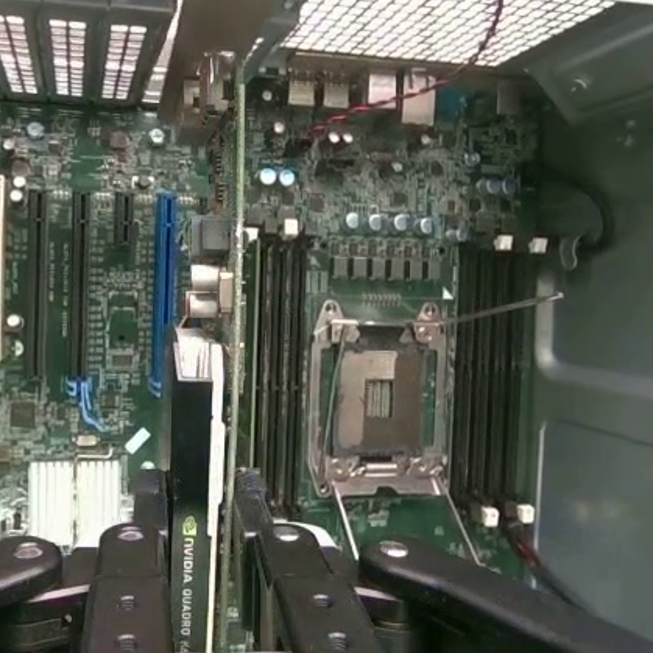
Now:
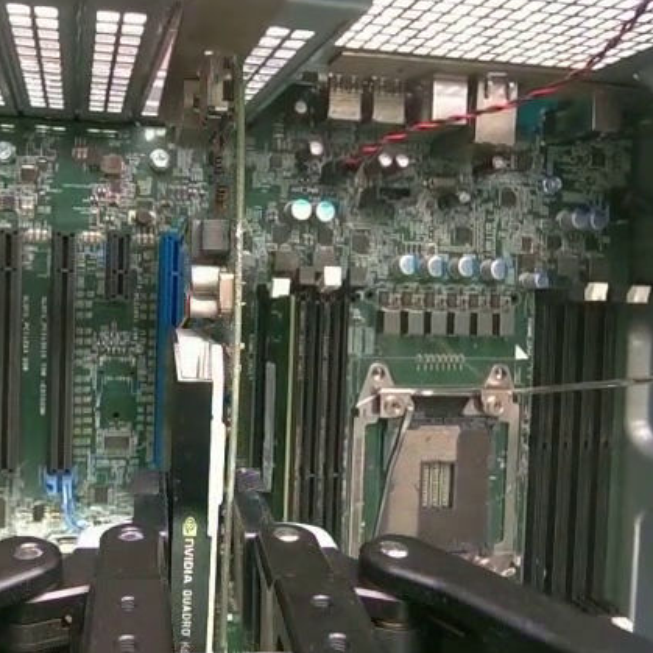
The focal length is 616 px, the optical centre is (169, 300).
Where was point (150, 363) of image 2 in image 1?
[149, 297]
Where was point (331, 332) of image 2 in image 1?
[292, 274]
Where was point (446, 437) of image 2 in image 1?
[386, 359]
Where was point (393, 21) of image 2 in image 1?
[330, 29]
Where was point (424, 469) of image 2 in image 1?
[368, 386]
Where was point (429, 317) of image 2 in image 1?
[371, 263]
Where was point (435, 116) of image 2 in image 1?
[369, 101]
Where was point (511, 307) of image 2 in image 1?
[439, 258]
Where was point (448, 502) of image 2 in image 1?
[388, 413]
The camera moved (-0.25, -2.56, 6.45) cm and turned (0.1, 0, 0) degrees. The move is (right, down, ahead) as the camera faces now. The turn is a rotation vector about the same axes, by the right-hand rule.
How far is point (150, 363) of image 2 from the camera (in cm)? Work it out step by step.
Match in image 1: (149, 297)
Lens distortion: small
With the camera's turn undone = (149, 297) rotated by (-0.1, 0, 0) degrees = (149, 298)
Parallax in y = 298 - 363 = -65 px
Pixels from centre = 298 - 300 = -2 px
Depth = (focal length * move down - pixels from centre * move ahead) / parallax = (616 * (-2.56) - (-2) * 6.45) / (-65) = (-1576.96 - (-12.9)) / (-65) = -1564.06 / (-65) = 24.1 cm
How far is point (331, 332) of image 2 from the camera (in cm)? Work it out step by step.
Match in image 1: (292, 274)
Lens distortion: small
With the camera's turn undone = (292, 274) rotated by (-0.1, 0, 0) degrees = (292, 275)
Parallax in y = 275 - 332 = -57 px
Pixels from centre = 275 - 300 = -25 px
Depth = (focal length * move down - pixels from centre * move ahead) / parallax = (616 * (-2.56) - (-25) * 6.45) / (-57) = (-1576.96 - (-161.25)) / (-57) = -1415.71 / (-57) = 24.8 cm
